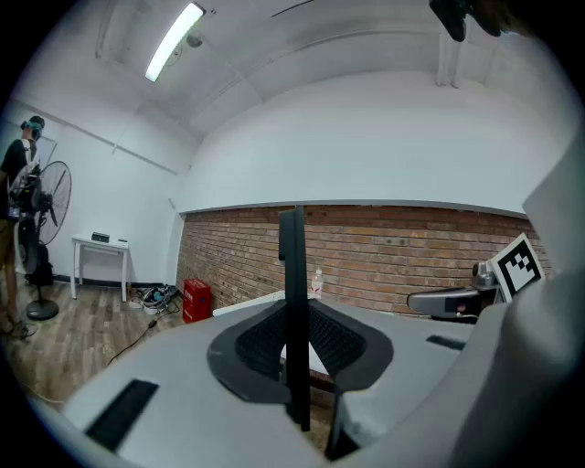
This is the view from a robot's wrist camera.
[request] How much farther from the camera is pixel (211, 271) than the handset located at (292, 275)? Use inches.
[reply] 55.0 inches behind.
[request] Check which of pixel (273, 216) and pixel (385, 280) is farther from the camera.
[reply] Pixel (273, 216) sits farther back.
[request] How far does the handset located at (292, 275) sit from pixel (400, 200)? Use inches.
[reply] 34.7 inches or so.
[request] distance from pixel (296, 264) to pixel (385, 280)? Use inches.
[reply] I'd say 35.3 inches.
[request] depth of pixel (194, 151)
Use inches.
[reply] It's 88.8 inches away.
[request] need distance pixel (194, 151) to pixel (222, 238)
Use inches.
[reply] It comes to 88.9 inches.
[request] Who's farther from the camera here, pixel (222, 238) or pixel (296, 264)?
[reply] Pixel (222, 238), I'd say.
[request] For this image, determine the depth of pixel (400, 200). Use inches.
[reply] Approximately 26.8 inches.
